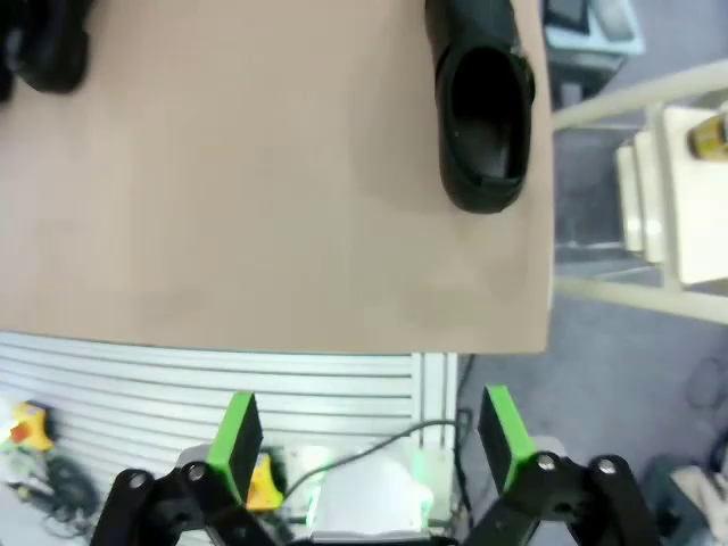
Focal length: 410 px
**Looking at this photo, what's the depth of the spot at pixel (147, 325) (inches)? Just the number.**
16.4

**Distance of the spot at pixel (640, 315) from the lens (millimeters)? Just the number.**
1212

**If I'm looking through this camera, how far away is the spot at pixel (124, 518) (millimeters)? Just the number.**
68

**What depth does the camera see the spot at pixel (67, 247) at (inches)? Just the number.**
16.2

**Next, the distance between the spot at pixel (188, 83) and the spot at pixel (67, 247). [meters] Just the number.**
0.247

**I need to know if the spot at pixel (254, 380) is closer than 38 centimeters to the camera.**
no

